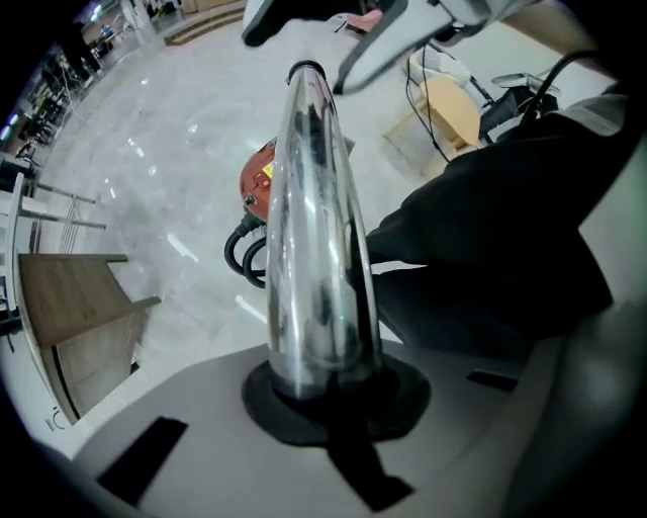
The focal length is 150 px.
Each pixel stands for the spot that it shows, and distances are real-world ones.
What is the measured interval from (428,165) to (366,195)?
28.36 inches

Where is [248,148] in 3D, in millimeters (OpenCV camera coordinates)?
(-474, -673, 732)

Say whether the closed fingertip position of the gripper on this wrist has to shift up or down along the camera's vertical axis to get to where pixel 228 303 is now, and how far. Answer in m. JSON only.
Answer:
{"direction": "down", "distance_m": 0.176}

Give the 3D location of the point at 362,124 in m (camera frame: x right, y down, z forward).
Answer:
(0.256, -0.995, 0.887)

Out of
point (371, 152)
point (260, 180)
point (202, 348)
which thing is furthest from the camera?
point (371, 152)

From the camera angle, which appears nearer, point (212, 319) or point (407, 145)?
point (212, 319)

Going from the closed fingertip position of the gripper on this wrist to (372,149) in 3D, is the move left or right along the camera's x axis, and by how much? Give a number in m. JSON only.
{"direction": "right", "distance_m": 0.305}

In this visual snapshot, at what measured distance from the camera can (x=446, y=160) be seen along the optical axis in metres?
1.07

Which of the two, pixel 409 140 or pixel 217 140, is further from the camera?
pixel 409 140

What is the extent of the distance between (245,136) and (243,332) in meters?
1.17

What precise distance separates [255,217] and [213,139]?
2.648 ft

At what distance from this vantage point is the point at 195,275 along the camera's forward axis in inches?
26.93

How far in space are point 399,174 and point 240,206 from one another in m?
1.06

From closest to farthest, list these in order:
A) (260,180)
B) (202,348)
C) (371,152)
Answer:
(260,180) < (202,348) < (371,152)

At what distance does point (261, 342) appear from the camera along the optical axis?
0.76 meters

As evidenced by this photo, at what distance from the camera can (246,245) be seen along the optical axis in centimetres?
74.4

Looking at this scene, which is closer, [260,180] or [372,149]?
[260,180]

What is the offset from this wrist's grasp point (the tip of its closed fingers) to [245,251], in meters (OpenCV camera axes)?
(-0.440, -0.101, 0.635)

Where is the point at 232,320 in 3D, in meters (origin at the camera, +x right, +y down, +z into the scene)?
(-0.523, 0.328, 0.727)

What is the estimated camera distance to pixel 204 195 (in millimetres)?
686

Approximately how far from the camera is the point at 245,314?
0.74 metres

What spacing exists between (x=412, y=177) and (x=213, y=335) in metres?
1.68

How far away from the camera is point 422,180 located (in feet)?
3.25

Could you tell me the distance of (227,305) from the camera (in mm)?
724

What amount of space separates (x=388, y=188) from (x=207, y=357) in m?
1.57

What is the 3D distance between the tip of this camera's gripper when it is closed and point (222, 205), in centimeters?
90.7

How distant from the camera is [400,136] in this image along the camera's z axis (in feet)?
3.14
